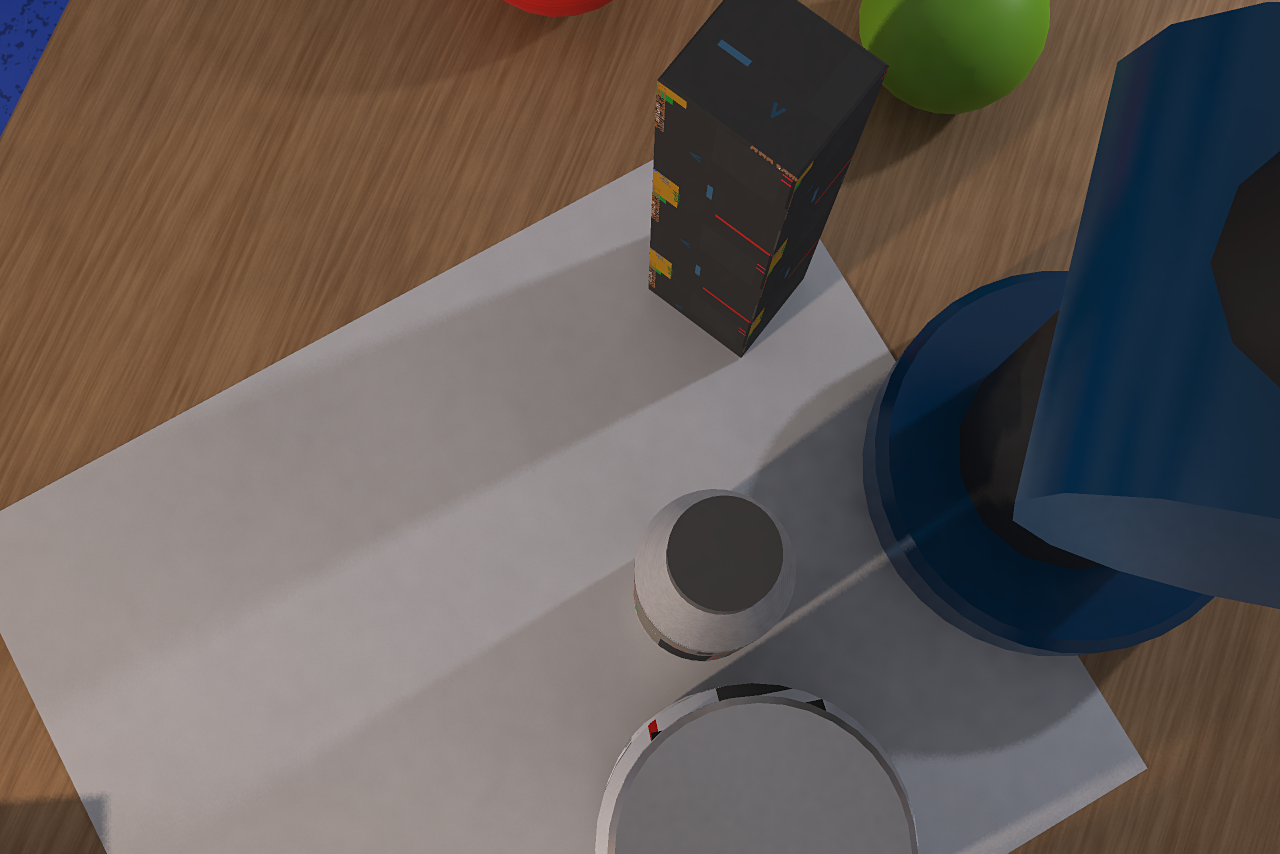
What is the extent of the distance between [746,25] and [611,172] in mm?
190

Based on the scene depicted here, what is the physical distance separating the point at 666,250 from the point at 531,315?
0.076m

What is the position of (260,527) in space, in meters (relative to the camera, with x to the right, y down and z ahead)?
(-0.135, 0.036, 0.520)

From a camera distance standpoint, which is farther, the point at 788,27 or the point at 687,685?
the point at 687,685

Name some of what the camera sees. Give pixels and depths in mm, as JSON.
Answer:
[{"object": "box", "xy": [752, 160], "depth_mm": 362}]

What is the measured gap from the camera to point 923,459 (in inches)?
19.32

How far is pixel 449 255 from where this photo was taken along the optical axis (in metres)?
0.541

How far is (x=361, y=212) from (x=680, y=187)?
0.566ft

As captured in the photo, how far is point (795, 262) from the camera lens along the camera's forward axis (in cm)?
47.6

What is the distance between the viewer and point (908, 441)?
0.492 metres

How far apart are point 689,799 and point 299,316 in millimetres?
247

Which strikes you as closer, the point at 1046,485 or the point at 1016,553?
the point at 1046,485

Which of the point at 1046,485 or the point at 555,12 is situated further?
the point at 555,12

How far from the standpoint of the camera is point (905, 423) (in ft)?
1.617

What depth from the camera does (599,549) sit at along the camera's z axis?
0.519 m

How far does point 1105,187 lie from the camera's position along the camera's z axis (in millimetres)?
329

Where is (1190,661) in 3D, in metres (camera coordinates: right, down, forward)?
(0.194, 0.083, 0.514)

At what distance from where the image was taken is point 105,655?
0.511 metres
